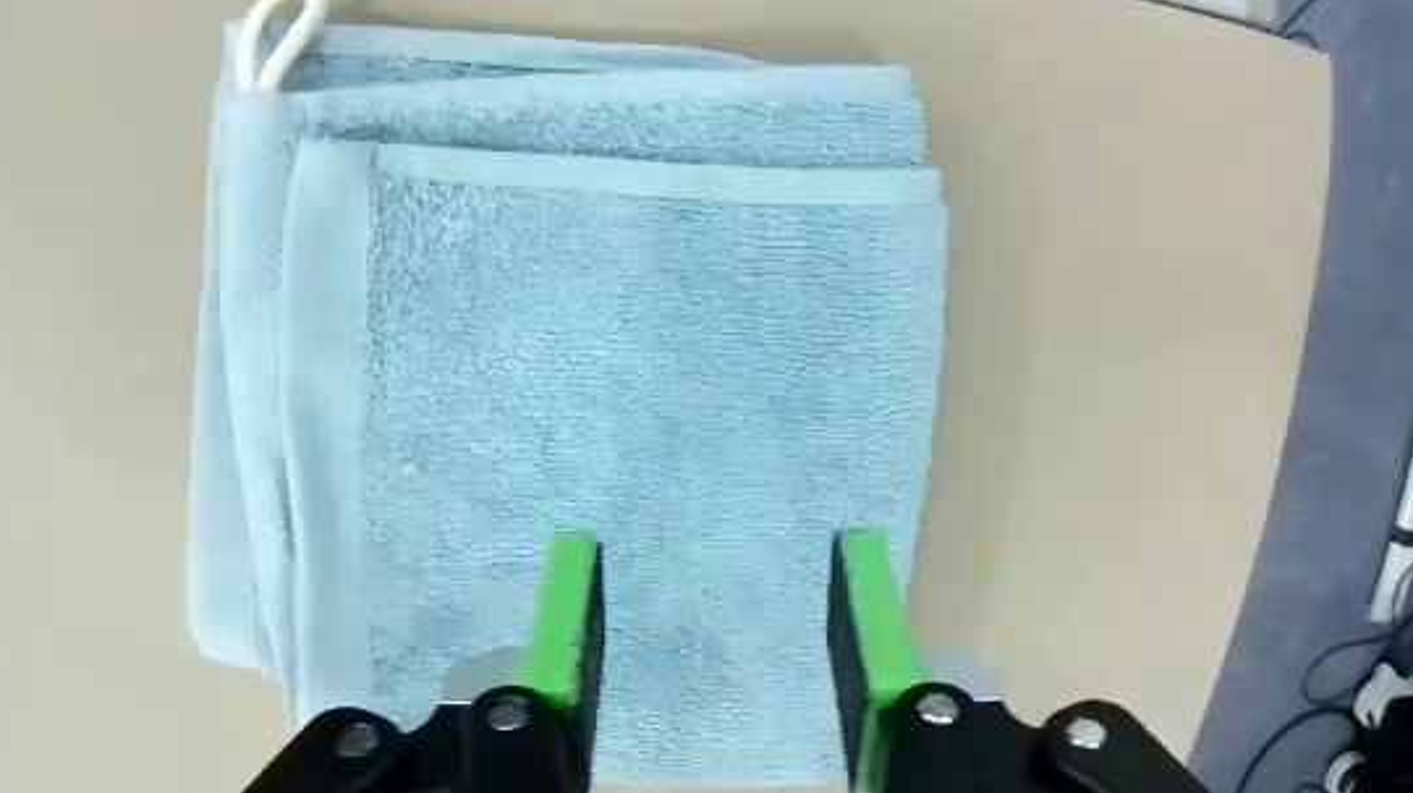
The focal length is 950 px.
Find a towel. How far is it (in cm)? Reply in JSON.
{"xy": [676, 359], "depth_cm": 21.0}
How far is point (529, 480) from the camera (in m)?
0.213
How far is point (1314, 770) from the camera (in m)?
1.175
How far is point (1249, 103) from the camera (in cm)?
21.5
